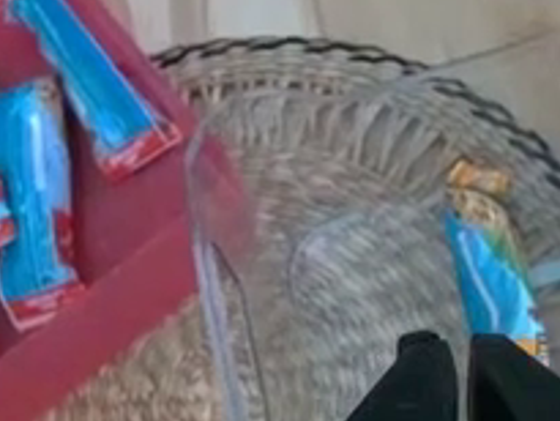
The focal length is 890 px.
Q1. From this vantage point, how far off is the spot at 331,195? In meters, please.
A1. 0.42 m.

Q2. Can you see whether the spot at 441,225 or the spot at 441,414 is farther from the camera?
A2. The spot at 441,225.

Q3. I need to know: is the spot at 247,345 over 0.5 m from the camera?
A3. No.

